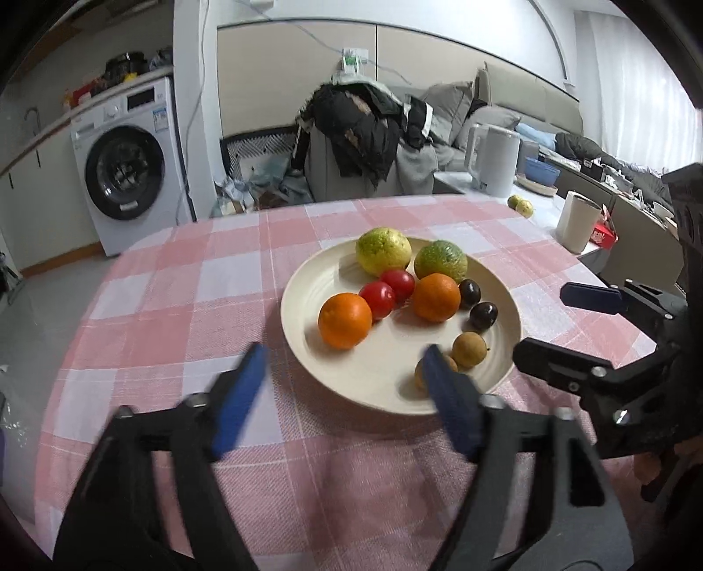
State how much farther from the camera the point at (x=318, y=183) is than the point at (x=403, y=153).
0.171 metres
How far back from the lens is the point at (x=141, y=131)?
0.858 metres
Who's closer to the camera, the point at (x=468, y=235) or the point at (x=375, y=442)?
the point at (x=375, y=442)
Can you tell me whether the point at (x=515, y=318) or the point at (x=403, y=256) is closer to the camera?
the point at (x=515, y=318)
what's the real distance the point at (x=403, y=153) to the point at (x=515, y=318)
1.093 metres
